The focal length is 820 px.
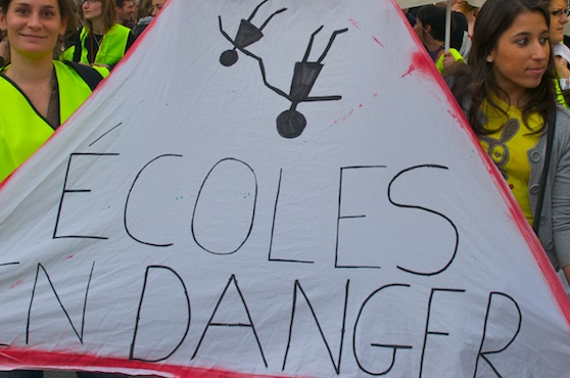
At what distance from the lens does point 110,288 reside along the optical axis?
2284 mm

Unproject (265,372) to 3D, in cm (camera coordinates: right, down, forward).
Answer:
(-5, 48, 220)

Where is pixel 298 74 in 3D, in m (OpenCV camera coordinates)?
(0.04, -0.33, 2.31)

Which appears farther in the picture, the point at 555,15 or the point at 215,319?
the point at 555,15

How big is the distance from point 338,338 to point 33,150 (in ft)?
3.57

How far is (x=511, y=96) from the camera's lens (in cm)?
236

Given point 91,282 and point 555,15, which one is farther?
point 555,15

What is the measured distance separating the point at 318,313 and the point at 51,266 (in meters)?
0.75

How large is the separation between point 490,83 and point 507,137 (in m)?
0.17

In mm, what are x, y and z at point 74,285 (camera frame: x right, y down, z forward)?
(-577, 262, 2296)

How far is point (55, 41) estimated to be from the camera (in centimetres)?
267

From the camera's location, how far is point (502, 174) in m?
2.25

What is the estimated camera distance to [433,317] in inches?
82.8

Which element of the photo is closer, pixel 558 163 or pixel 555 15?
pixel 558 163

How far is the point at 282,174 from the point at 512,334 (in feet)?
2.41

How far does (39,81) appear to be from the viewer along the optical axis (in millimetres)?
2625

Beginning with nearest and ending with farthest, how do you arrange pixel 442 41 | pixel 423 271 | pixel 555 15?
pixel 423 271 < pixel 555 15 < pixel 442 41

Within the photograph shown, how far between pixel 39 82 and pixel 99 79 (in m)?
0.22

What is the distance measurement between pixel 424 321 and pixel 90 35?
5420 mm

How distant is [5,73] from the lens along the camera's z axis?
2.58 metres

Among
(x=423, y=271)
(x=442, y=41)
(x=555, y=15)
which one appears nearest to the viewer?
(x=423, y=271)

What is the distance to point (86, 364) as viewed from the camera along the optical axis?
228cm

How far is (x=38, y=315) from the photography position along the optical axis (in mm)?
2294
